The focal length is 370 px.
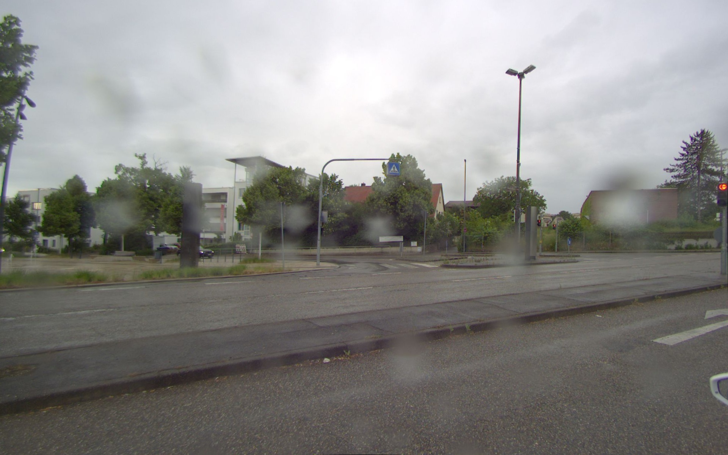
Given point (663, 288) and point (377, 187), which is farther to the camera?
point (377, 187)

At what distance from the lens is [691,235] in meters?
38.5

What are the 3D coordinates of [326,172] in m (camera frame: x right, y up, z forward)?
(-7.28, 10.00, 67.65)

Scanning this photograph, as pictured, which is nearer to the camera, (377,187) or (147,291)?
(147,291)

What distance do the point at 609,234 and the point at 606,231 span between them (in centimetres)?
81

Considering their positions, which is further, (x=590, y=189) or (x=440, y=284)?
(x=590, y=189)

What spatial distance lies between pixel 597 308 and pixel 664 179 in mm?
91245

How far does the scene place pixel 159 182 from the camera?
188 ft

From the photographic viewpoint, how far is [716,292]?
928 centimetres

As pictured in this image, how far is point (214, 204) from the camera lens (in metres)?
78.8

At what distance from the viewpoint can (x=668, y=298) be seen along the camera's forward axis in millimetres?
8434

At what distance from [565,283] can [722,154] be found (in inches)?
2920

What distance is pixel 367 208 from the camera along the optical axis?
1984 inches

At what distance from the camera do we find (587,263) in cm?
1818

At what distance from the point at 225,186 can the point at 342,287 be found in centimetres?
7386

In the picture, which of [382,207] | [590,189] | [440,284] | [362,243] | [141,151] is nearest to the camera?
[440,284]

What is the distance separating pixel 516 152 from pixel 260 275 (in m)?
15.3

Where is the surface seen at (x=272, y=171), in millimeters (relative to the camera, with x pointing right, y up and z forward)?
(-12253, 7355, 48460)

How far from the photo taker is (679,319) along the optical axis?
21.3ft

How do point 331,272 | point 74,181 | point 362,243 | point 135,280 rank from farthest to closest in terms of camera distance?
1. point 74,181
2. point 362,243
3. point 331,272
4. point 135,280

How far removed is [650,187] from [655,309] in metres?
77.1

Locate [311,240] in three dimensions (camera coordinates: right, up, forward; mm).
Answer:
(-7358, -1360, 49257)

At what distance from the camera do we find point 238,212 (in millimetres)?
27073
